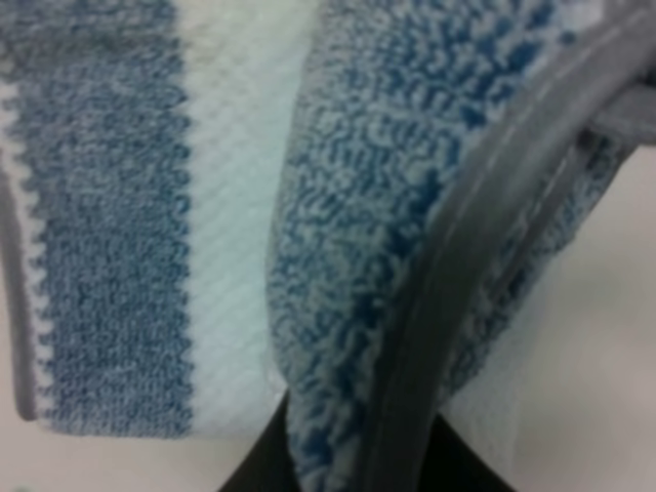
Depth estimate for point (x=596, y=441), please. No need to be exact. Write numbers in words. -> twenty-eight centimetres
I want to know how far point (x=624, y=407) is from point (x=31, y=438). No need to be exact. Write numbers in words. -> twenty-five centimetres
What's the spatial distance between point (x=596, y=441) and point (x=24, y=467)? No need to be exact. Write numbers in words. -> twenty-four centimetres
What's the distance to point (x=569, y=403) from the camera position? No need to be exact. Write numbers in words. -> twenty-seven centimetres
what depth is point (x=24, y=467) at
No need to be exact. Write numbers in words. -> twenty-five centimetres
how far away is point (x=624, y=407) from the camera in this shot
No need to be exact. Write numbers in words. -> twenty-eight centimetres
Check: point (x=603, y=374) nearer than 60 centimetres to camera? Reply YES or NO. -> YES
